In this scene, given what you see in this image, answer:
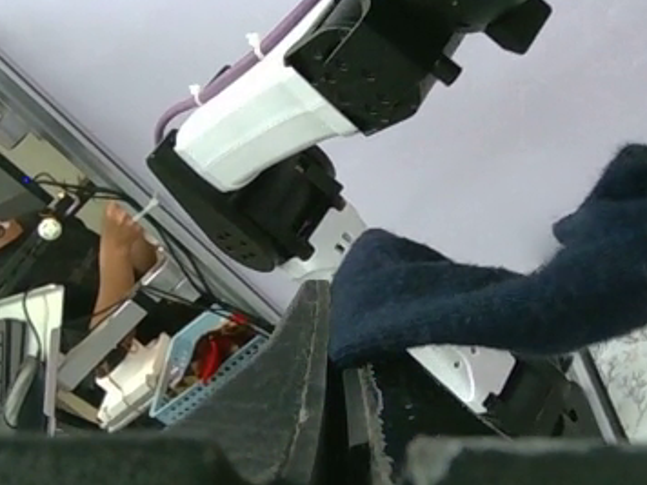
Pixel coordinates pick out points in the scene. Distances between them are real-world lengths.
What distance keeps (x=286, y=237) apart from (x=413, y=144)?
363mm

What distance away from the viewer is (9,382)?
2.664ft

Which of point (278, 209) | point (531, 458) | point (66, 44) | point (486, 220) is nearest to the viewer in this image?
point (531, 458)

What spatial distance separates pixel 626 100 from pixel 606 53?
6.1cm

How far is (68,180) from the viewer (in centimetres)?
89.5

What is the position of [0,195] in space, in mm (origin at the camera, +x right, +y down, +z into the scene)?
(-326, -49, 802)

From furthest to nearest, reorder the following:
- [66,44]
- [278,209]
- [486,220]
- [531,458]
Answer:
[486,220] → [66,44] → [278,209] → [531,458]

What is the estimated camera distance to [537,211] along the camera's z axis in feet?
3.012

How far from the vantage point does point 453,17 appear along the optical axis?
0.308 m

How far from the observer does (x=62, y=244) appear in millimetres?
1545

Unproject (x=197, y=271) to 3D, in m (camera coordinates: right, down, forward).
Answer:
(-0.148, 0.033, 0.939)

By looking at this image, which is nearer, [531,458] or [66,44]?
[531,458]

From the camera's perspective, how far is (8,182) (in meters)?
0.754

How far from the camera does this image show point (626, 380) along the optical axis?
0.737 m

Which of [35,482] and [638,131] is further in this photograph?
[638,131]

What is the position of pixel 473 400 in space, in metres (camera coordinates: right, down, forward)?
(0.115, 0.120, 0.605)

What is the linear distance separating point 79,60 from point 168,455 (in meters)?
0.869

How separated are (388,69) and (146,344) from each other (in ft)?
4.219

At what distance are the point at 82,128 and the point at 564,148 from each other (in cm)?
54.2

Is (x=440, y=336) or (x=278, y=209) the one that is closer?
(x=440, y=336)

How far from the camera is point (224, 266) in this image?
926 millimetres

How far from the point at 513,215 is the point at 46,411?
546mm

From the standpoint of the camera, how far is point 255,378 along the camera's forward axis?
0.092 meters
